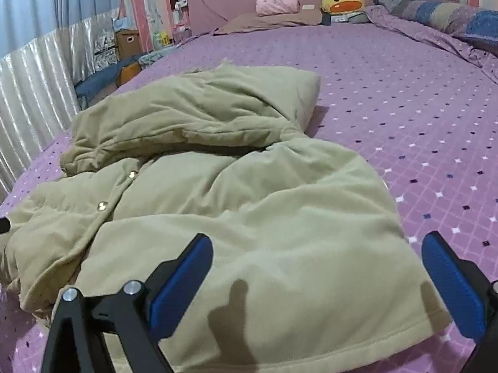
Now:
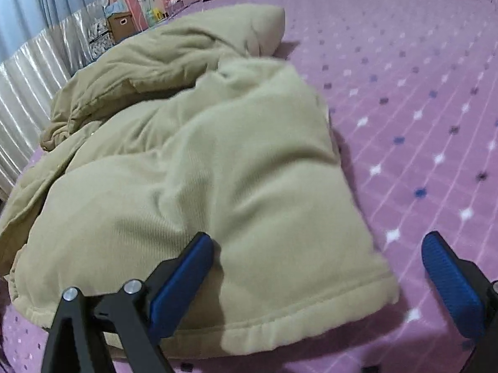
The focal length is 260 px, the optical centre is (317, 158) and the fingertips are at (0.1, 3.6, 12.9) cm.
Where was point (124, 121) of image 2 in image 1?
[182, 173]
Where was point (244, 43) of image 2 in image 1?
[294, 113]
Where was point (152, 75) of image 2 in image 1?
[209, 131]
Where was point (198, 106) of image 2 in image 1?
[278, 178]
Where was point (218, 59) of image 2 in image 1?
[280, 130]
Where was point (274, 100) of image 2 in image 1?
[361, 190]
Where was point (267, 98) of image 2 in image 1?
[356, 187]
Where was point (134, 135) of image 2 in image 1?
[202, 191]
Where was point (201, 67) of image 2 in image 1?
[263, 134]
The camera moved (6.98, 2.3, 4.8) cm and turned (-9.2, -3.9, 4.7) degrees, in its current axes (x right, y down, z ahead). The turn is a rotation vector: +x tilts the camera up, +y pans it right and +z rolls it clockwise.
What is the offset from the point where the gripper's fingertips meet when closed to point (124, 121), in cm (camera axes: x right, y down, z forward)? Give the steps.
In image 1: (182, 173)
Lens distortion: too large to triangulate
Estimated depth ≈ 20.5 cm
Right of the camera ≈ -19.3 cm
Down from the camera ≈ -3.7 cm
Offset = (right, down, depth) - fingertips = (-19.3, -3.7, 20.5) - (0.1, 3.6, 12.9) = (-19.4, -7.3, 7.6) cm
If I closed now, would that point be between the fingertips? no
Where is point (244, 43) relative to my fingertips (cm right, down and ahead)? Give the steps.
In image 1: (294, 113)
Lens distortion: too large to triangulate
Estimated depth ≈ 27.1 cm
Right of the camera ≈ -8.4 cm
Down from the camera ≈ -13.4 cm
Offset = (right, down, depth) - fingertips = (-8.4, -13.4, 27.1) - (0.1, 3.6, 12.9) = (-8.5, -17.0, 14.2) cm
If I closed now, would that point be between the fingertips? no
